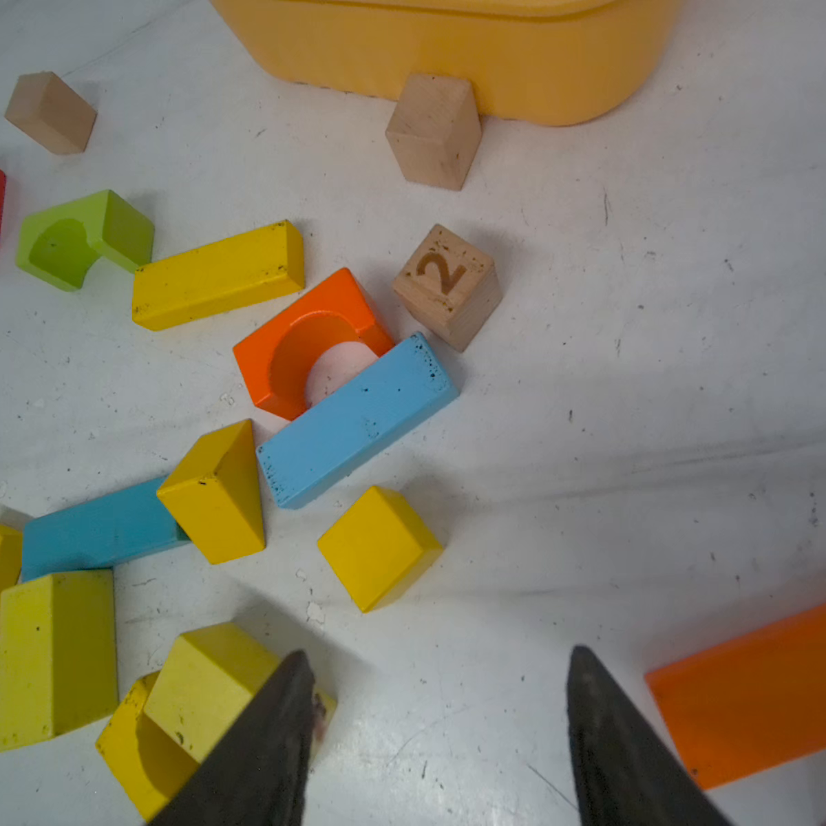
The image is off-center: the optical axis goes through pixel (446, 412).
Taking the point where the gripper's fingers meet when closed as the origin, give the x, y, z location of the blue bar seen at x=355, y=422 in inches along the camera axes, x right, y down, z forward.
(-1.3, -1.8, 3.8)
